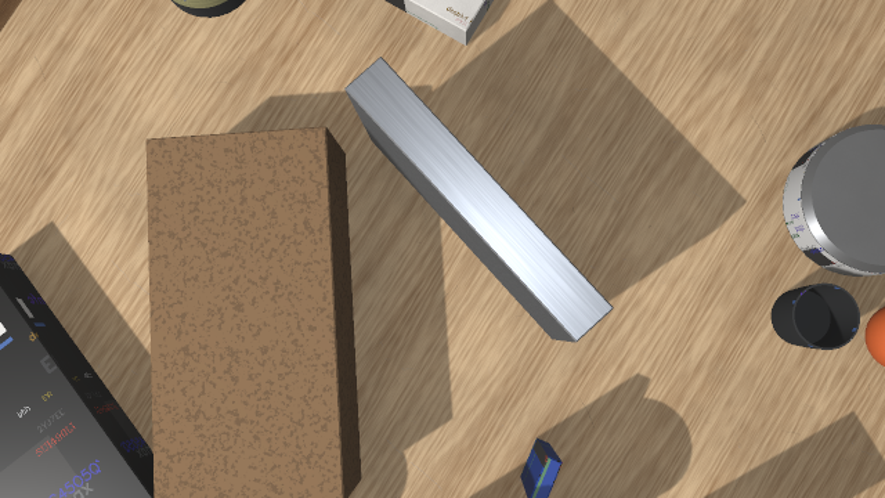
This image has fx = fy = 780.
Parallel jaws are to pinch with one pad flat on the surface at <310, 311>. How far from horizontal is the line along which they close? 90°
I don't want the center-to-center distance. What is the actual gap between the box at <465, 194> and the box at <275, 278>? 2 centimeters
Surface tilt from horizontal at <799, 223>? 89°
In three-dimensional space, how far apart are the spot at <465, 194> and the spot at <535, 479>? 15 centimeters
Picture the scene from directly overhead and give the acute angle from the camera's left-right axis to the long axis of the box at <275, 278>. 86°
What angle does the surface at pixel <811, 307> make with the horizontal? 0°
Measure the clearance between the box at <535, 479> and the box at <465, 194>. 6 centimeters
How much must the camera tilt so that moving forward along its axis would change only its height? 6°
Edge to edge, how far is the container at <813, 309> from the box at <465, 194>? 11 centimeters
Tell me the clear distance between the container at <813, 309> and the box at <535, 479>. 15 centimeters
